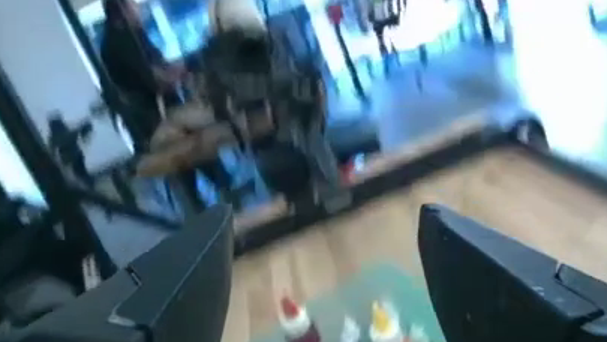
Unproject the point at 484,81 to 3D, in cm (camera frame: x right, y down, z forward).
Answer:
(133.9, -66.3, 361.2)

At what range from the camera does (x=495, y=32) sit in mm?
4160

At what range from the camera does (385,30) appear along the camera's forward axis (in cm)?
402.8

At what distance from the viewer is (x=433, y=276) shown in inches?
4.05

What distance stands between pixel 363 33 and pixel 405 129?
115.4 centimetres

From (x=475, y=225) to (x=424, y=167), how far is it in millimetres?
794

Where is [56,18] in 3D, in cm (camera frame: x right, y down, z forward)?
(-145.6, -89.6, 278.5)

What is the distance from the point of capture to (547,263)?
3.15 inches

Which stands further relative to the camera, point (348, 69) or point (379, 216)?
point (348, 69)

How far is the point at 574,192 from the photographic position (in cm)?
65.6

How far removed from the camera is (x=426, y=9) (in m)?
4.068

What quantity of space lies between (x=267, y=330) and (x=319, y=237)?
0.204 m

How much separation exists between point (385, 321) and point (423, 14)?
4.041 metres

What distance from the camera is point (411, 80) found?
420.7 centimetres

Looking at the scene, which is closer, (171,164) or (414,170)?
(414,170)

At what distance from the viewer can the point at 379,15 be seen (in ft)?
13.060

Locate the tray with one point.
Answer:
(367, 329)
